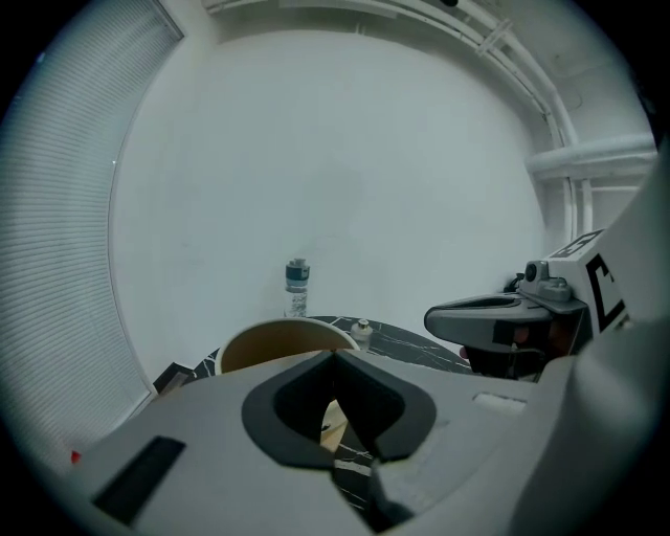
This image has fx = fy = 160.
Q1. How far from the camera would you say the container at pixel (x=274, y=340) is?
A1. 25.0cm from the camera.

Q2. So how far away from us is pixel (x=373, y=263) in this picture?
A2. Close to 74.6cm.

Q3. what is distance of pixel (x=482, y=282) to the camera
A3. The depth is 81.6cm.

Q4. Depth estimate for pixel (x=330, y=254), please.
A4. Pixel (x=330, y=254) sits about 72.5cm away.

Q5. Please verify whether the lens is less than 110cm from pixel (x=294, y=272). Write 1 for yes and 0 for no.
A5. 1

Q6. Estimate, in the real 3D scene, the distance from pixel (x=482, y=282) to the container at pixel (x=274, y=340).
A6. It's about 121.6cm.

